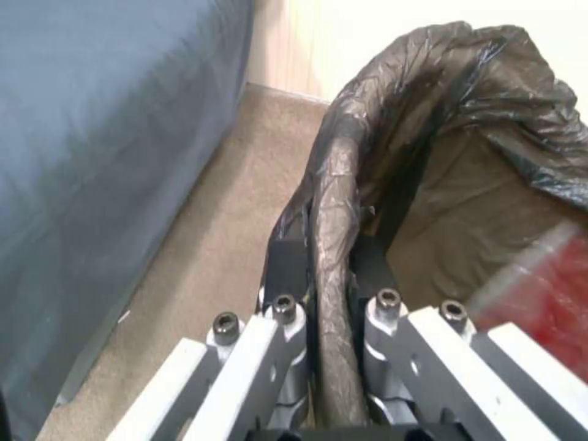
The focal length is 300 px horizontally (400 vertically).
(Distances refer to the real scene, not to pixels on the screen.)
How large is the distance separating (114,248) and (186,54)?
24.2 cm

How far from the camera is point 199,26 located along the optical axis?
495 millimetres

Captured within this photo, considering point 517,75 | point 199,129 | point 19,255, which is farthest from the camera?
point 199,129

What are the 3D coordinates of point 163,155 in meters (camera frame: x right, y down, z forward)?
(-0.186, -0.076, 0.434)

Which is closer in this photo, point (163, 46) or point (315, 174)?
point (315, 174)

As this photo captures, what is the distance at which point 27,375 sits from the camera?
0.939 feet

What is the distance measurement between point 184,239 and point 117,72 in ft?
0.97

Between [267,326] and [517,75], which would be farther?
[517,75]

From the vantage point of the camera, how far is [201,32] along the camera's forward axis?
49.7cm

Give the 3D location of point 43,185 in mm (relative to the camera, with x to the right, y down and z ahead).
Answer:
(-231, -28, 276)

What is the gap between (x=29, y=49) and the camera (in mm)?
363

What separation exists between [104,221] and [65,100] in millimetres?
105

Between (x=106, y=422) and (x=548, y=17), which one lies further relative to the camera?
(x=548, y=17)

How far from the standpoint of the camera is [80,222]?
31.1cm

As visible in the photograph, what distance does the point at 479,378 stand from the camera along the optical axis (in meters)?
0.07

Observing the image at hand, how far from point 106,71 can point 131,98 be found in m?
0.04

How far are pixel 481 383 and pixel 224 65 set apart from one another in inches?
23.58

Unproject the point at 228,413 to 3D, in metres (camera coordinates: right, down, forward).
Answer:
(-0.014, 0.031, 0.066)

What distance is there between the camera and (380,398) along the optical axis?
4.01 inches

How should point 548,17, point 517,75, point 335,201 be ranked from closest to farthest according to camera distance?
point 335,201
point 517,75
point 548,17

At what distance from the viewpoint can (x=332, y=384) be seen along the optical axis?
0.10 m

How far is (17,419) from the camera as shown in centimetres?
29.0

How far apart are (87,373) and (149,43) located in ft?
1.22
